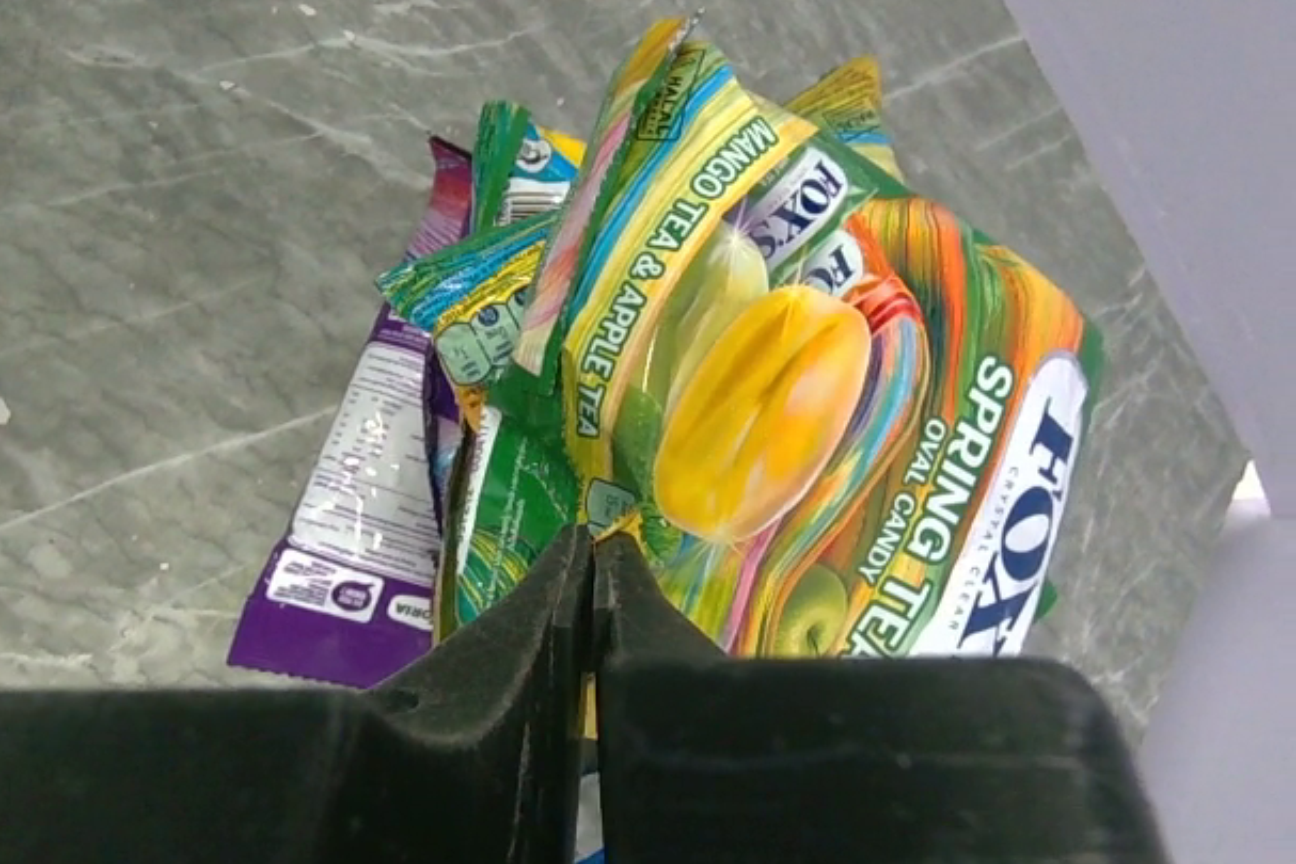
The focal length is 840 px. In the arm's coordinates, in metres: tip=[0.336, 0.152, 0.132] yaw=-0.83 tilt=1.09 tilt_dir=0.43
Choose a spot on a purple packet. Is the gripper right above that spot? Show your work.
Purple packet: at (340, 604)
Spot straight below the gripper: (427, 541)
Error right in the image: about -0.021 m
Error up in the image: about -0.019 m
Image right, in the arm's axes = (cos(yaw), sin(yaw)) = (cos(-0.83), sin(-0.83)) = (0.675, -0.738)
Image up, in the arm's axes = (-sin(yaw), cos(yaw)) = (0.738, 0.675)
Move = error right * image right + error up * image up = -0.021 * (0.675, -0.738) + (-0.019) * (0.738, 0.675) = (-0.028, 0.003) m
Goal = tip + move = (0.336, 0.152) + (-0.028, 0.003) = (0.308, 0.155) m
Distance to move = sqrt((-0.028)^2 + 0.003^2) = 0.028 m
Lined up (within 0.02 m)? 0.028 >= 0.02, so no
